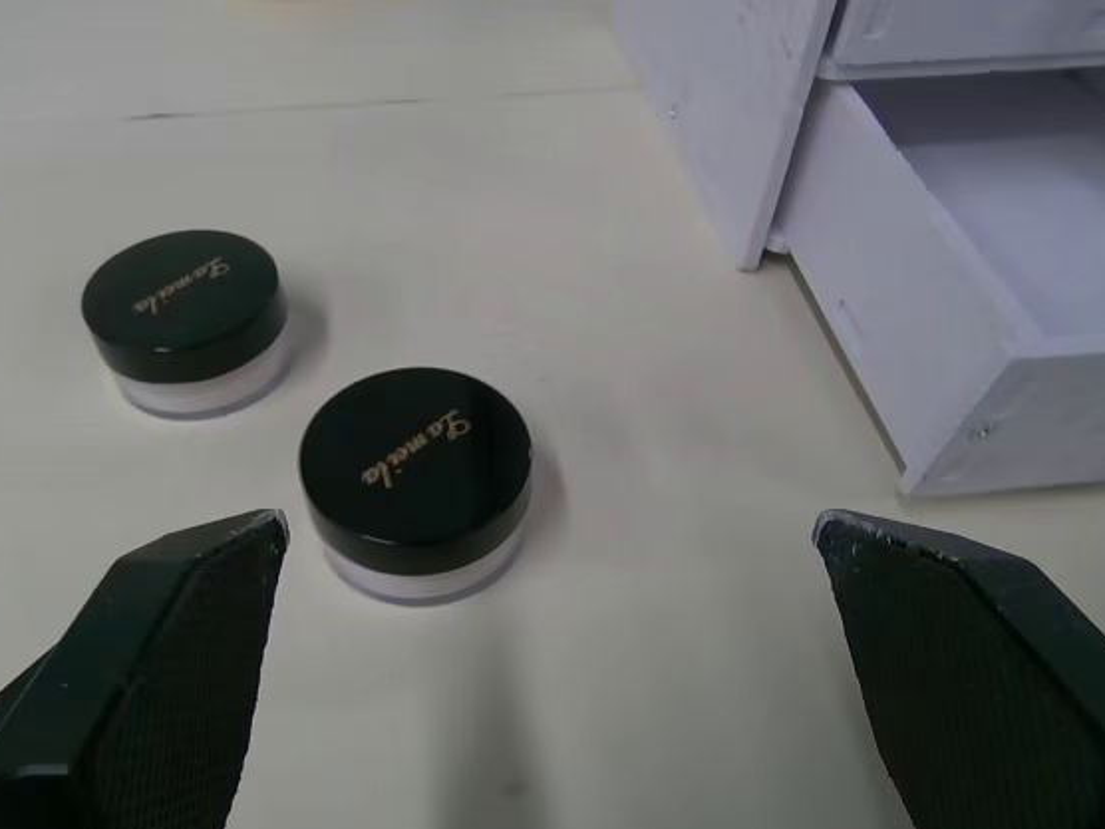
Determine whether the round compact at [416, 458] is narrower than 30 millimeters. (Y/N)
N.

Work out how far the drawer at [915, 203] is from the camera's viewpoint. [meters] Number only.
0.189

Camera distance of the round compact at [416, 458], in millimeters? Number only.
186

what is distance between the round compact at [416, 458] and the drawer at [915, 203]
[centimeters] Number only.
13.7

